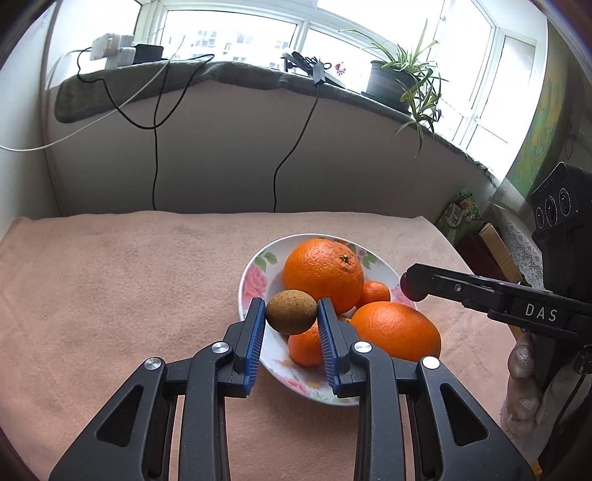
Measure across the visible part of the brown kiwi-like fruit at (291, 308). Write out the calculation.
True span ~ 2.4 cm
Edge pixels: (291, 289), (291, 335)
Span in pixels = 335 - 289 = 46 px
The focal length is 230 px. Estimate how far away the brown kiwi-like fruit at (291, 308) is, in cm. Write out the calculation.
Distance = focal length * true span / span in pixels = 230 * 2.4 / 46 = 12.0 cm
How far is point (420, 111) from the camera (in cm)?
31.5
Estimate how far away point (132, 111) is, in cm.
24.8
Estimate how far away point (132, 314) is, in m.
0.157
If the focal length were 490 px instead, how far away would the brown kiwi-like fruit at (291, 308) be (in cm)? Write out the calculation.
Distance = focal length * true span / span in pixels = 490 * 2.4 / 46 = 25.6 cm
